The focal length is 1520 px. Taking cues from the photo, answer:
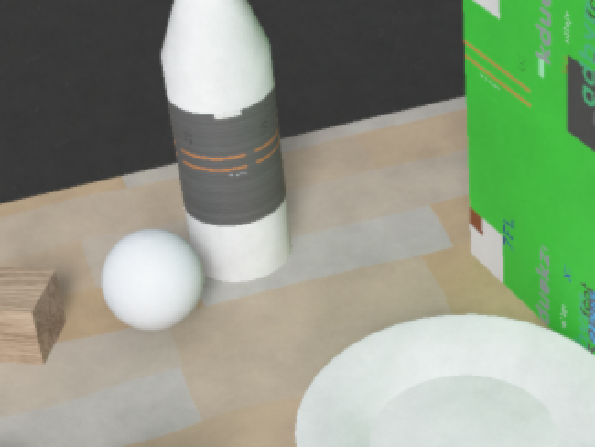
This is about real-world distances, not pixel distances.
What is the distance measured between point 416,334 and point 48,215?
0.897ft

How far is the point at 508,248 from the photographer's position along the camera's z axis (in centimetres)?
84.7

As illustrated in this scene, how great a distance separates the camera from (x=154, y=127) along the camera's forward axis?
281.2 centimetres

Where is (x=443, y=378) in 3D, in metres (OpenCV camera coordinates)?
(0.077, 0.081, 0.802)

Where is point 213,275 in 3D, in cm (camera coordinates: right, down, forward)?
(-4.9, 3.0, 89.6)

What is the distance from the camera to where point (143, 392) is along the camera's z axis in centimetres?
82.0

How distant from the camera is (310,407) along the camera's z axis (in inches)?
30.59

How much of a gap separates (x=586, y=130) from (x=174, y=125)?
0.791ft

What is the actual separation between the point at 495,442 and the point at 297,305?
0.161 meters

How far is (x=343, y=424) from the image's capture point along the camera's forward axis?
0.772m

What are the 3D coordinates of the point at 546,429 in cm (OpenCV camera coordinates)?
(12.5, 10.3, 76.4)

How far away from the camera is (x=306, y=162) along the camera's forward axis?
0.991m

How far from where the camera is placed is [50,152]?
9.088 feet

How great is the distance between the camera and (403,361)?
31.74 inches

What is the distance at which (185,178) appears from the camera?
86.5 centimetres
